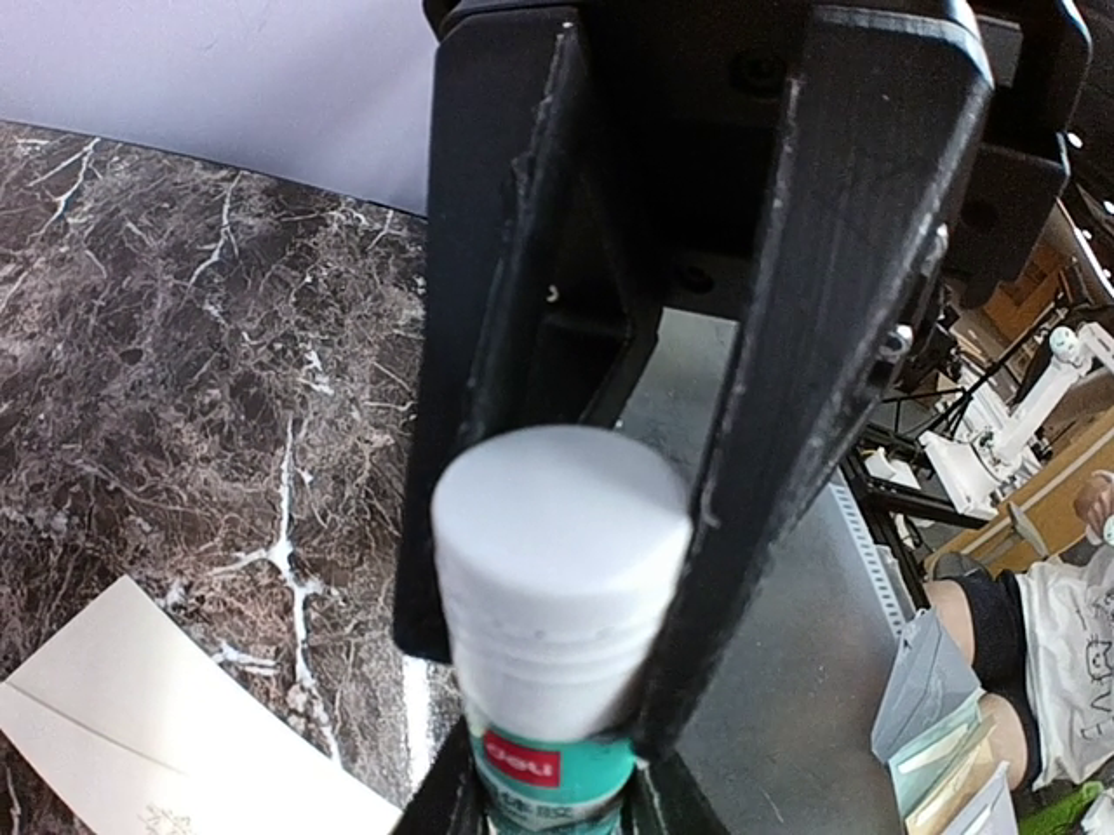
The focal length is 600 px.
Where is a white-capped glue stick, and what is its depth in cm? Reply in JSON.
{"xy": [563, 529], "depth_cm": 5.0}
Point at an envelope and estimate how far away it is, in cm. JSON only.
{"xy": [136, 729], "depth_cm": 21.0}
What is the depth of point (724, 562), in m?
0.051
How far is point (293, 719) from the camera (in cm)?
25.6
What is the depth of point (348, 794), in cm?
24.1
